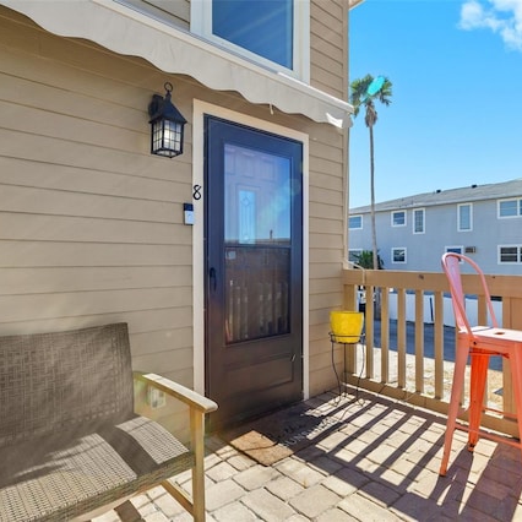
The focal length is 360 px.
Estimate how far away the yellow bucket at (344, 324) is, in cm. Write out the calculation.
Edge pixels: (329, 327), (363, 327)
Physical span ≈ 29.9 cm
Apparent span = 363 - 329 = 34 px
Distance = focal length × physical span / apparent span = 360 × 29.9 / 34 = 316.6 cm
